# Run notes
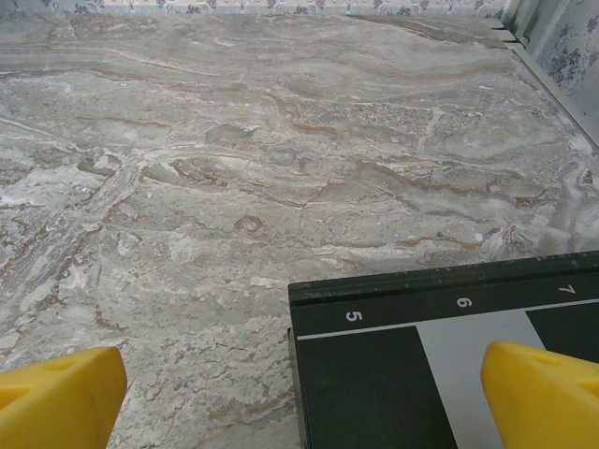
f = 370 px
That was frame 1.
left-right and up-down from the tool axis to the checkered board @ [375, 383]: 2.2 cm right, then 1.8 cm down
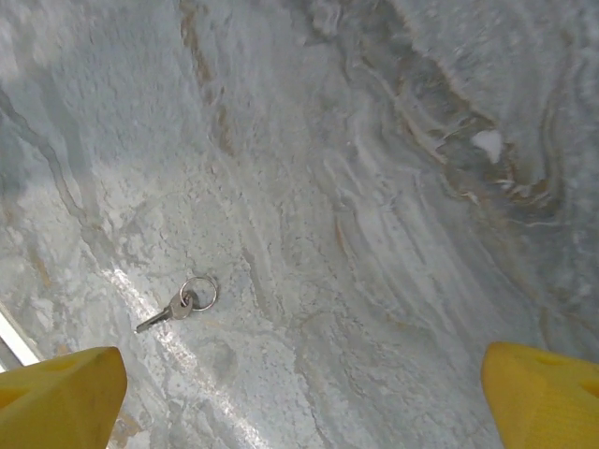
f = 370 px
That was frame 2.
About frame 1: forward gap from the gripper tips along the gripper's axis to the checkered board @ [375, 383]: 0.9 cm
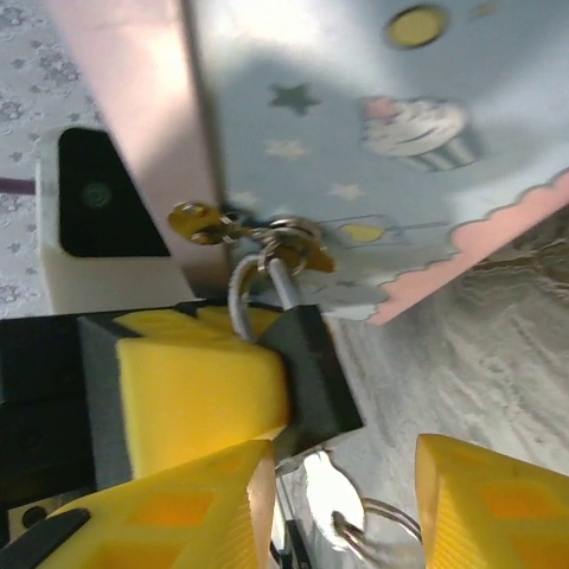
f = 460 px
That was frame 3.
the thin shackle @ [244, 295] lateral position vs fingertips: 2.6 cm left
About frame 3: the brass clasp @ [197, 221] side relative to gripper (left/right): Left
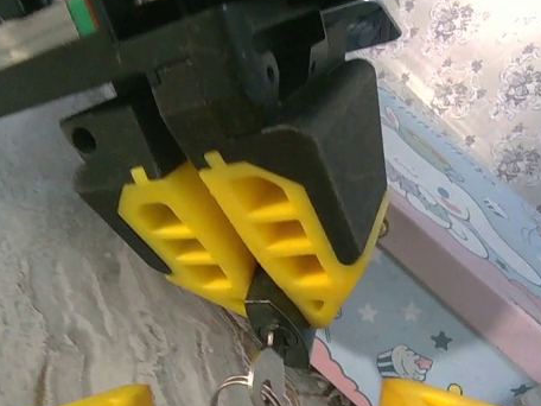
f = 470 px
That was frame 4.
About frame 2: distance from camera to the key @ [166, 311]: 21.6 cm
